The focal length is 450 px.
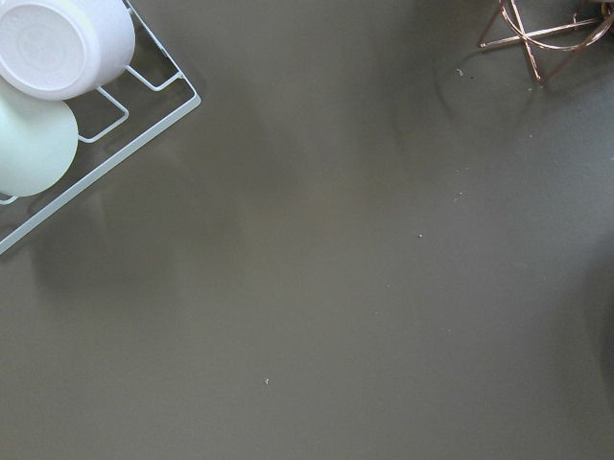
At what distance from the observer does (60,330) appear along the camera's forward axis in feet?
1.219

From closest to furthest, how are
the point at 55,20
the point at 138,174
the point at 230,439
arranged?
the point at 55,20 → the point at 230,439 → the point at 138,174

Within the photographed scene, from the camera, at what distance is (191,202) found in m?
0.379

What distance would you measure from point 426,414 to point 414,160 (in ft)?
0.675

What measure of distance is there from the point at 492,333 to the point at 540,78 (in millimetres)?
219

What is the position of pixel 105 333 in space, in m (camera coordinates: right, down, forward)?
(-0.168, 0.083, 0.370)

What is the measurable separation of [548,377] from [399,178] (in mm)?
197

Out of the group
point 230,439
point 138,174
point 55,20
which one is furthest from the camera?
point 138,174

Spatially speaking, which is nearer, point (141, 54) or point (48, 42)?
point (48, 42)

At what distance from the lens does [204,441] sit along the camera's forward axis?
1.170 ft

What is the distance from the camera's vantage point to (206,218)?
37.7 centimetres

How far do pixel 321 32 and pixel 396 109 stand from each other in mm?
96

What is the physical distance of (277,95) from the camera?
387 mm

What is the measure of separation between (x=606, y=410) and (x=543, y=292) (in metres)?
0.102

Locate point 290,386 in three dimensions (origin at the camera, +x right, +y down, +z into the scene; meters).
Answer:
(-0.014, 0.124, 0.359)

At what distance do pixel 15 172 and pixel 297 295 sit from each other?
21.5 cm

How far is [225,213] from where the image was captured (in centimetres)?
37.7

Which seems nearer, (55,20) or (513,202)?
(55,20)

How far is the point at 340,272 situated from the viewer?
36.7cm

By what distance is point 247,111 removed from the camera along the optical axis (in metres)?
0.386

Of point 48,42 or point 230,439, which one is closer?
point 48,42

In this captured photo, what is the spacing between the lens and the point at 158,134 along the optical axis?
388 mm

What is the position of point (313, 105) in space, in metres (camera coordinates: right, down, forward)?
(0.005, -0.109, 0.385)
